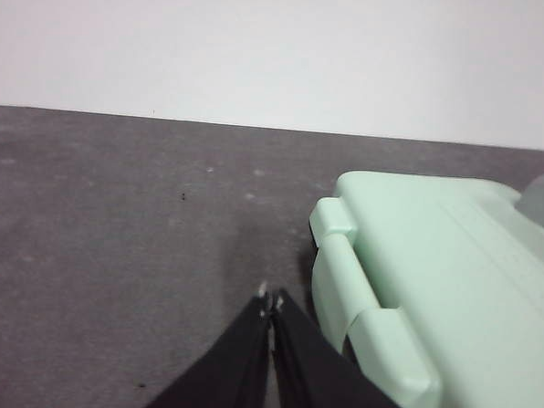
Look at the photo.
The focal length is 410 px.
Do you think the flat rectangular cover at <448, 277> or the surface at <258, 174> is closer to the camera?
Options: the surface at <258, 174> | the flat rectangular cover at <448, 277>
-> the flat rectangular cover at <448, 277>
More than 20cm between the camera and the surface at <351, 217>?
Options: Yes | No
-> Yes
For this image, determine the depth of the surface at <6, 162>.
Options: 203.2cm | 417.5cm | 48.1cm | 98.9cm
-> 48.1cm
Range to the surface at <324, 11>?
Options: 64.2cm | 39.0cm
-> 64.2cm
I want to know how far the surface at <351, 217> is from the flat rectangular cover at <448, 277>.
Options: 15.5cm | 8.3cm
-> 8.3cm
how far away is the surface at <57, 194> from the camera in this shot
Options: 43.1cm | 22.6cm | 156.4cm | 82.1cm
-> 43.1cm
In this image, which is closer: the surface at <479, 200> or the surface at <137, 170>?
Options: the surface at <479, 200> | the surface at <137, 170>
-> the surface at <479, 200>
